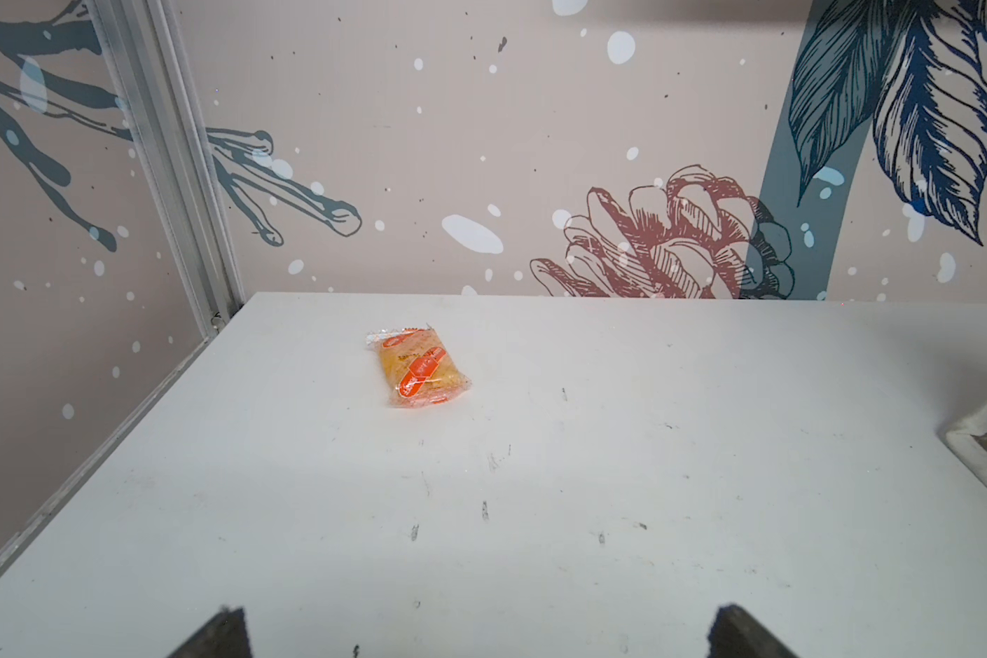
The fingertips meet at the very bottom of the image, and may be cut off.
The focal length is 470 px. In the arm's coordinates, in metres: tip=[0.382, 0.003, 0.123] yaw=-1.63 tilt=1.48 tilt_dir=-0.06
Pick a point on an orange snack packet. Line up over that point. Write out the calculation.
Orange snack packet: at (419, 371)
Going straight down, the gripper lands: below the image
Offset right in the image ~ -0.038 m
Offset up in the image ~ 0.228 m
Image right, in the arm's axes = (cos(yaw), sin(yaw)) = (cos(-1.63), sin(-1.63)) = (-0.059, -0.998)
Image up, in the arm's axes = (-sin(yaw), cos(yaw)) = (0.998, -0.059)
Move = offset right * image right + offset up * image up = -0.038 * (-0.059, -0.998) + 0.228 * (0.998, -0.059) = (0.230, 0.024) m
Goal = tip + move = (0.382, 0.003) + (0.230, 0.024) = (0.612, 0.027) m
Length of the move = sqrt(0.230**2 + 0.024**2) = 0.231 m
Lined up to begin with (within 0.02 m)? 0.231 >= 0.02, so no
